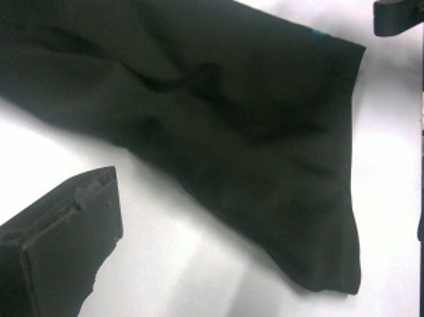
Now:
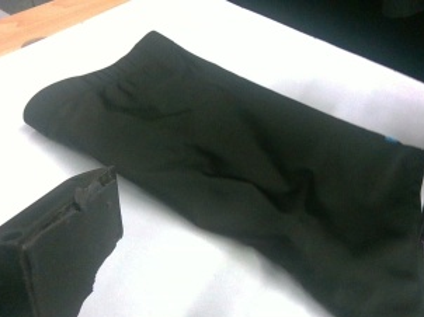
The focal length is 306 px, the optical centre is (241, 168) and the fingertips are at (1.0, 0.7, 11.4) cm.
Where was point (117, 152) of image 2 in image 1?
out of view
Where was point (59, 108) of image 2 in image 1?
out of view
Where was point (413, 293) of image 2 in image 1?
[332, 194]
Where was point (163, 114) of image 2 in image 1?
out of view
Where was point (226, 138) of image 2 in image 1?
[102, 19]
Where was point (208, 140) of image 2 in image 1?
[74, 20]
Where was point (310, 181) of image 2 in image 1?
[211, 71]
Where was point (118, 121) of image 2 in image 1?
out of view
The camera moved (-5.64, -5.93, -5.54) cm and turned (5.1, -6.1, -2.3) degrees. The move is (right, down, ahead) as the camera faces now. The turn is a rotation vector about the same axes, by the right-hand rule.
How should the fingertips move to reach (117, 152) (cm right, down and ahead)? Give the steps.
Match in image 1: out of view, so can't triangulate
Estimated depth: about 25.2 cm
Right of the camera = (x - centre x) * depth / focal length = (117 - 241) * 25.2 / 306 = -10.2 cm
Down from the camera = (y - centre y) * depth / focal length = (152 - 168) * 25.2 / 306 = -1.3 cm
From the fingertips = (right, down, depth) - fingertips = (-10.2, -1.3, 25.2) - (1.0, 0.7, 11.4) = (-11.2, -2.0, 13.8) cm
Between the fingers? no
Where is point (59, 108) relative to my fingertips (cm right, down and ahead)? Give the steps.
Match in image 1: out of view, so can't triangulate
Estimated depth: about 25.2 cm
Right of the camera = (x - centre x) * depth / focal length = (59 - 241) * 25.2 / 306 = -15.0 cm
Down from the camera = (y - centre y) * depth / focal length = (108 - 168) * 25.2 / 306 = -4.9 cm
From the fingertips = (right, down, depth) - fingertips = (-15.0, -4.9, 25.2) - (1.0, 0.7, 11.4) = (-16.0, -5.6, 13.8) cm
Between the fingers? no
